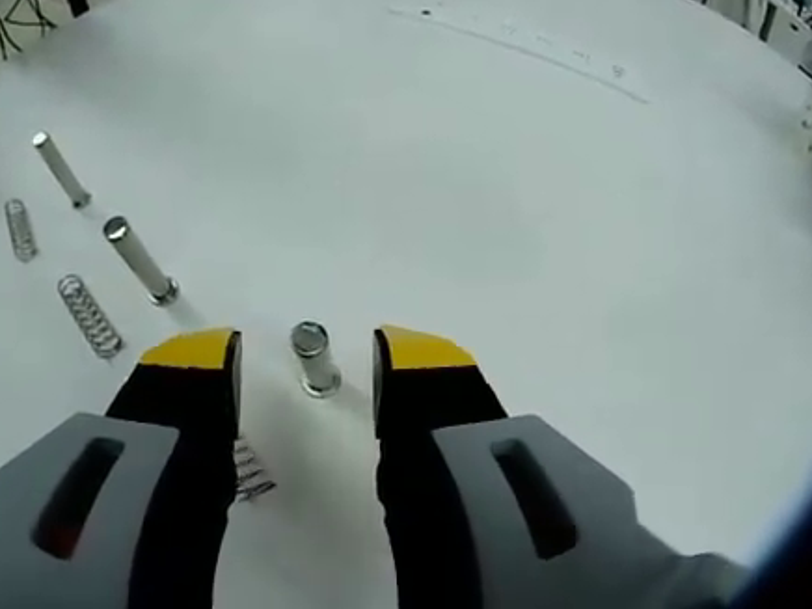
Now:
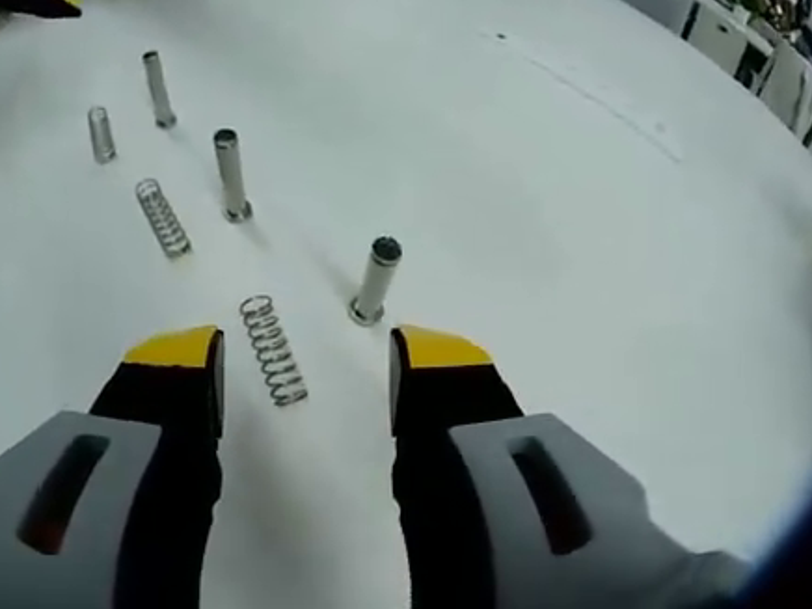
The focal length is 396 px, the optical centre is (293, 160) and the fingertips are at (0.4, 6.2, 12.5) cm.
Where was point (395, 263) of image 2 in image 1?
[323, 350]
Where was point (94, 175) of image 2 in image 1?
[19, 278]
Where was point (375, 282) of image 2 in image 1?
[311, 368]
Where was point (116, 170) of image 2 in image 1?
[39, 268]
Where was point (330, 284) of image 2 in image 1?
[276, 356]
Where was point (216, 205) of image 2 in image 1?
[143, 289]
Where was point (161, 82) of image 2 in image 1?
[63, 165]
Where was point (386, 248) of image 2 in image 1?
[309, 336]
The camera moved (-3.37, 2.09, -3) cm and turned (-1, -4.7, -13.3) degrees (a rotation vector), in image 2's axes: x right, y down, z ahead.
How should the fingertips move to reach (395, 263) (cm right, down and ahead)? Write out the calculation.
Match in image 1: (323, 350)
Lens distortion: too large to triangulate
Depth ≈ 14.2 cm
Right of the camera ≈ 3.9 cm
Down from the camera ≈ 3.9 cm
Offset = (right, down, depth) − fingertips = (3.9, 3.9, 14.2) − (0.4, 6.2, 12.5) = (3.5, -2.3, 1.7) cm
If I closed now, would that point be between the fingertips? no
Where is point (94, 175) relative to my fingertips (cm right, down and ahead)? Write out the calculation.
Match in image 1: (19, 278)
Lens distortion: too large to triangulate
Depth ≈ 25.0 cm
Right of the camera ≈ -13.8 cm
Down from the camera ≈ 1.1 cm
Offset = (right, down, depth) − fingertips = (-13.8, 1.1, 25.0) − (0.4, 6.2, 12.5) = (-14.2, -5.1, 12.5) cm
If I closed now, would that point be between the fingertips? no
